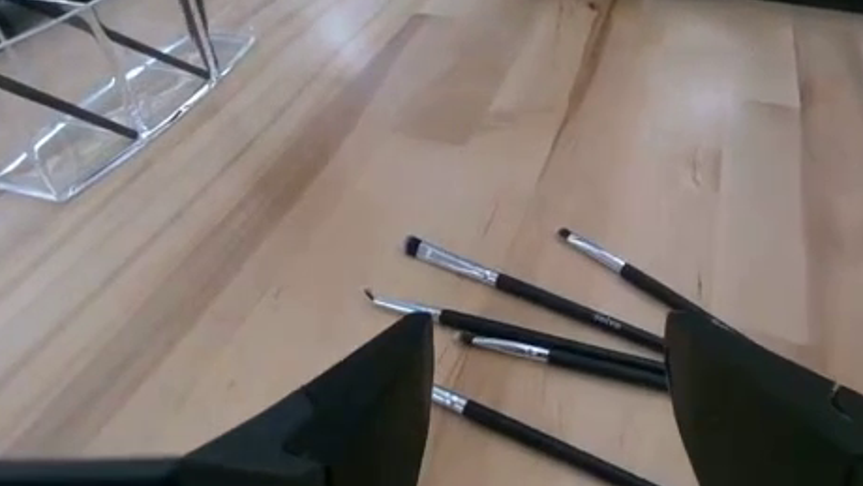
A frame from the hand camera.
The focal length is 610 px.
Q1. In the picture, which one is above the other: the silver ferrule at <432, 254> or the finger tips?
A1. The silver ferrule at <432, 254>

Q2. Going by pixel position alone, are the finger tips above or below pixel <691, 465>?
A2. Above

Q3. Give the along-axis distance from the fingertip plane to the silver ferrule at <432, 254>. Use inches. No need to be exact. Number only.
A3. 6

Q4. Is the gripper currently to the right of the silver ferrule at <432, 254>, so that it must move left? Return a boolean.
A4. True

